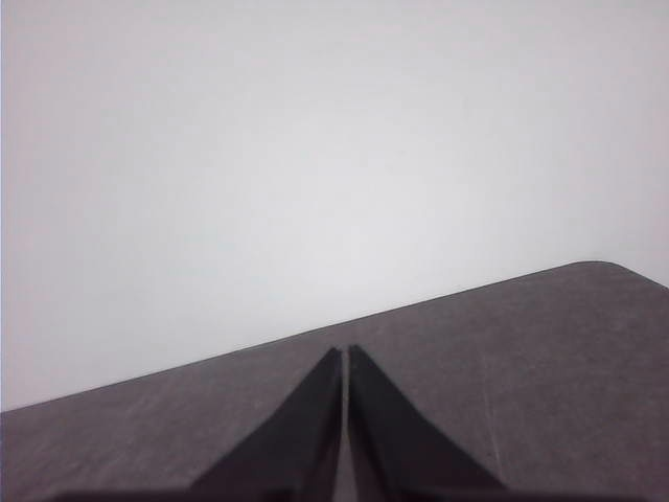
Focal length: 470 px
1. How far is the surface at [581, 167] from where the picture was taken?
0.724 m
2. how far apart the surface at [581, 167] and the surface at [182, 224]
0.618 m
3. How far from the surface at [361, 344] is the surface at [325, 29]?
0.451 m
